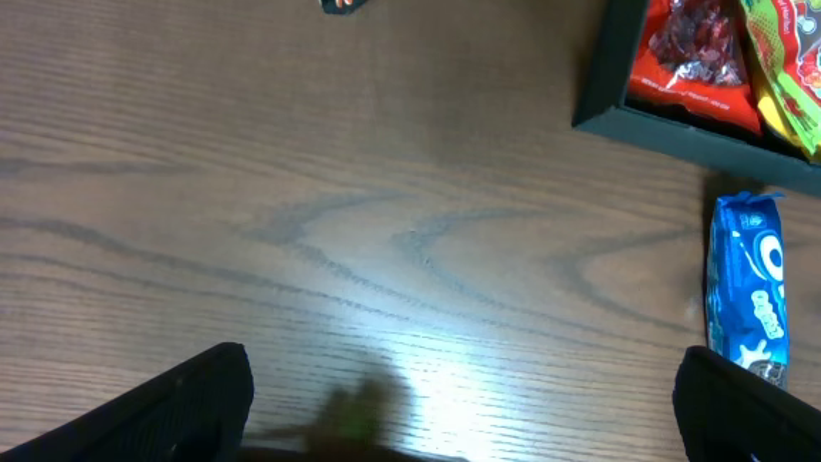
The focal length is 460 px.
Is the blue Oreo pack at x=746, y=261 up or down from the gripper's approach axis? Down
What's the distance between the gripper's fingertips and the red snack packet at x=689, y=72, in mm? 272mm
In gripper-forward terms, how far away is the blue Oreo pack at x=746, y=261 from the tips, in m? 0.183m
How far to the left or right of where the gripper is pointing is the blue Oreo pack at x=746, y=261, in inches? Right: 7.4in
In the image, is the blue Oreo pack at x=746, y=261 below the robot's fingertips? No
